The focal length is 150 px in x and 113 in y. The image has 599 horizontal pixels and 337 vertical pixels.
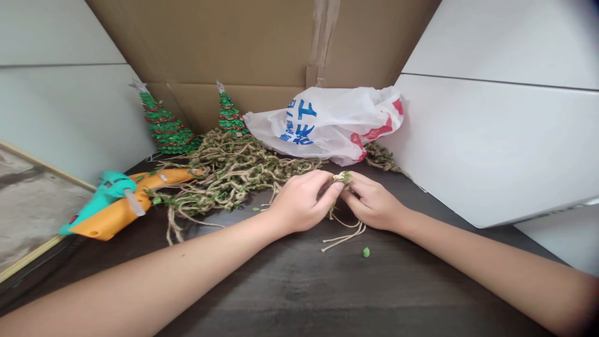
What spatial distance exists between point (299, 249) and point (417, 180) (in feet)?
1.038

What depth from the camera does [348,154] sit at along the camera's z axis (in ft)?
1.067

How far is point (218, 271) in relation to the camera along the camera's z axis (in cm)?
15.3

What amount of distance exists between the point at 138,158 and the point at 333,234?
20.92 inches

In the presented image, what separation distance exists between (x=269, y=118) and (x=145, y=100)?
0.901 ft

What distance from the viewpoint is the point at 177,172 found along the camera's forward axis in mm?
286

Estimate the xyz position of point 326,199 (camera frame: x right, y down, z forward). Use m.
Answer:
(0.043, 0.053, 0.198)

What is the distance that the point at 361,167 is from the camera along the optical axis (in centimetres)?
37.3

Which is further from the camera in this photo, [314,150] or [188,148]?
[188,148]

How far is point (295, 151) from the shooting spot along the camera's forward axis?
35.6 cm

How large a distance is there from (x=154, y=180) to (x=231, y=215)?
16.8 centimetres

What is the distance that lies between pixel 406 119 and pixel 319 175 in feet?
0.940

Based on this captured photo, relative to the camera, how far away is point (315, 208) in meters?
0.191

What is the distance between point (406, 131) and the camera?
33.0 cm

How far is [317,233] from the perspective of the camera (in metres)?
0.221

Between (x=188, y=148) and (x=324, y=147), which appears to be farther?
(x=188, y=148)

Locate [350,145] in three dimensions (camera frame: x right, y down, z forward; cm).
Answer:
(12.2, -6.9, 32.3)

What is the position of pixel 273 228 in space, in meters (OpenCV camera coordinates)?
(-0.025, 0.096, 0.184)

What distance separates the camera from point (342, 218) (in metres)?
0.246

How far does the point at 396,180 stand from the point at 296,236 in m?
0.277
